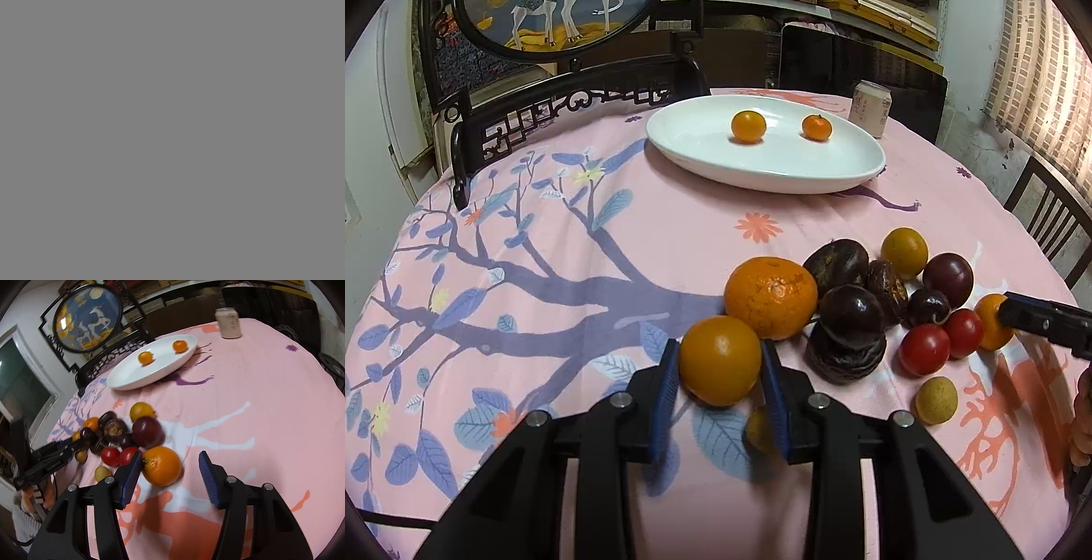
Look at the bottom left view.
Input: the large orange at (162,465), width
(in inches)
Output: The large orange at (162,465) measures 1.4 inches across.
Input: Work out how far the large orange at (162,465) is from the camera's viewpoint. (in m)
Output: Relative to the camera, the large orange at (162,465) sits at a depth of 0.111 metres.
